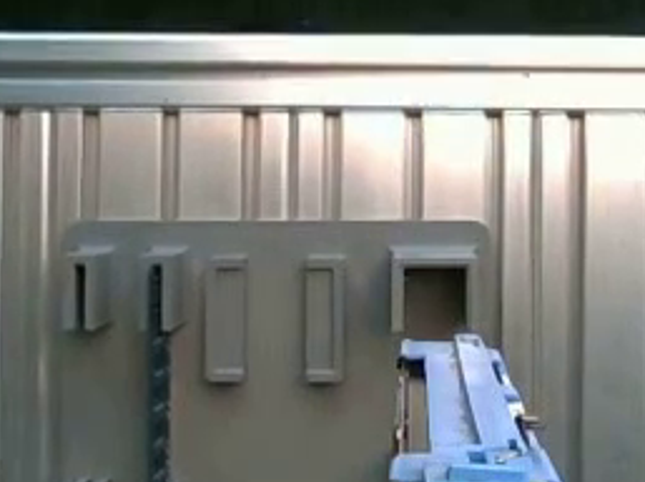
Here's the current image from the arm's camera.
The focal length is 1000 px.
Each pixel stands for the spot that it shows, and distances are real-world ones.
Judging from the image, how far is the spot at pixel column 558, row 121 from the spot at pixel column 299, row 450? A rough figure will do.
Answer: The direct distance between the spot at pixel column 558, row 121 and the spot at pixel column 299, row 450 works out to 20 cm.
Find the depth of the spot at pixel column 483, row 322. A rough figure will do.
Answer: The spot at pixel column 483, row 322 is at a depth of 47 cm.
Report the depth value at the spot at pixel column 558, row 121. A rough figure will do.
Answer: From the lens, the spot at pixel column 558, row 121 is about 48 cm away.
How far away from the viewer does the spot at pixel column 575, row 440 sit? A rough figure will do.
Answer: In this image, the depth of the spot at pixel column 575, row 440 is roughly 49 cm.
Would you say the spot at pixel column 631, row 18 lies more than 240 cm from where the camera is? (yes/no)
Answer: No
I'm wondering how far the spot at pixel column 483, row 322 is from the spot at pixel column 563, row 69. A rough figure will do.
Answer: From the spot at pixel column 563, row 69 to the spot at pixel column 483, row 322 it is 13 cm.
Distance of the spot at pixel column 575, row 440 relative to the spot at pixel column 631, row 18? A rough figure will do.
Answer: Taking depth into account, the spot at pixel column 631, row 18 and the spot at pixel column 575, row 440 are 87 cm apart.
